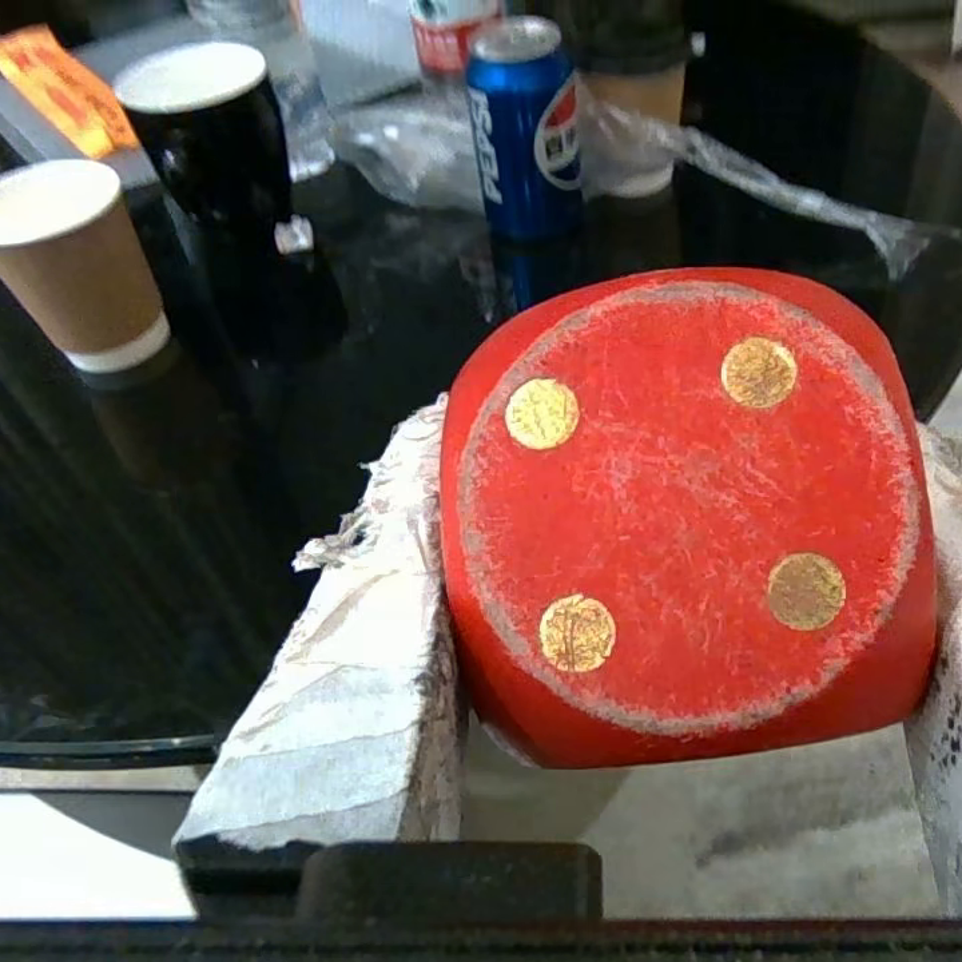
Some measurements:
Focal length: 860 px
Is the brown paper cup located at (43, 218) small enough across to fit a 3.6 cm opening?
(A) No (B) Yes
(A)
